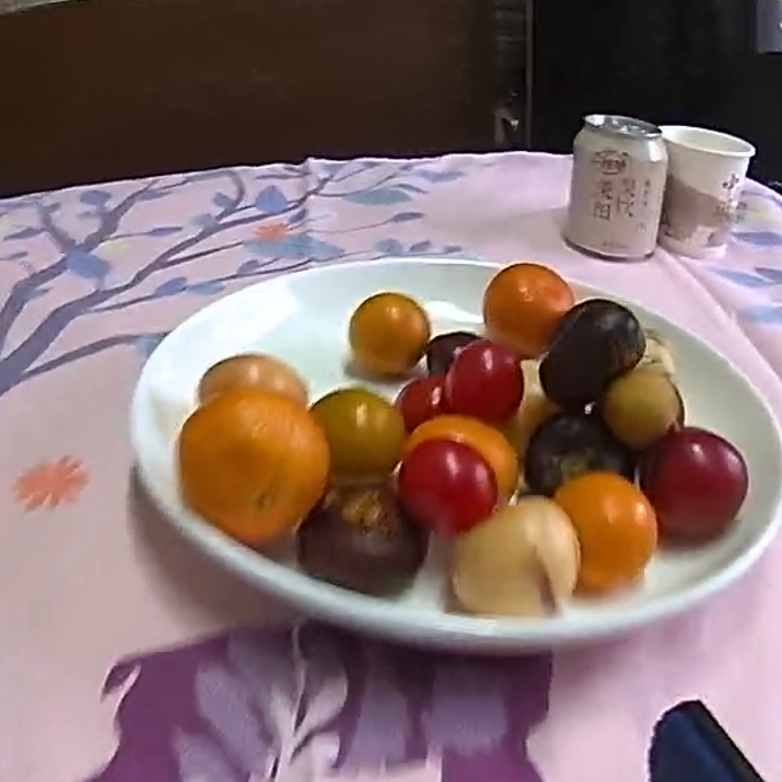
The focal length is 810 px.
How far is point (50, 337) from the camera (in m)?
0.421
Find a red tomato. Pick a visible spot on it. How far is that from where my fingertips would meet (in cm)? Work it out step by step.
Where the fingertips would meet: at (316, 699), depth ≈ 13.1 cm
Red tomato: at (442, 484), depth ≈ 24.5 cm
Forward = object depth - fingertip depth = 24.5 - 13.1 = 11.4 cm
Right of the fingertips ≈ 3.8 cm
Down from the fingertips ≈ -3.6 cm
Total distance = √(forward² + right² + down²) = √(11.4² + 3.8² + (-3.6)²) = 12.5 cm
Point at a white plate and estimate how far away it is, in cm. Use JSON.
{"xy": [297, 319], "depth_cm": 38.4}
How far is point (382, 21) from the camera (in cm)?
107.6
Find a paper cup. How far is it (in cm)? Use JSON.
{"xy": [705, 177], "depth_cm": 47.8}
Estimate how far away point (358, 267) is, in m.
0.404
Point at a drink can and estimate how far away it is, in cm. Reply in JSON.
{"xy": [617, 165], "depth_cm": 46.9}
